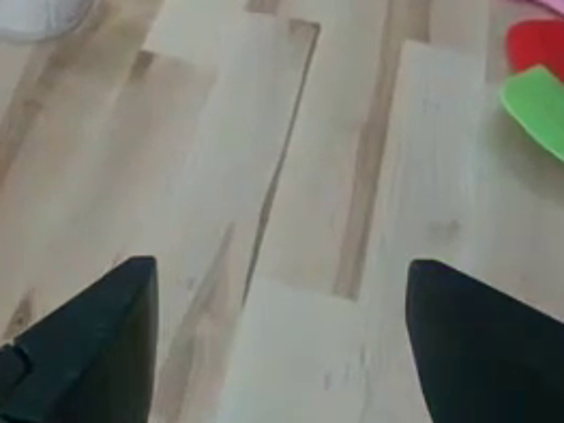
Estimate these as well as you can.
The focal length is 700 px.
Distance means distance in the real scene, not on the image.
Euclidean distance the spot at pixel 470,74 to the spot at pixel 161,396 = 219 mm.
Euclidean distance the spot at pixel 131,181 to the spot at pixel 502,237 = 163 mm.
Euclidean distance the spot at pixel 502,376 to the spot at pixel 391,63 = 293 mm.
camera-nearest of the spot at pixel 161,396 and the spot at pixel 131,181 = The spot at pixel 161,396.
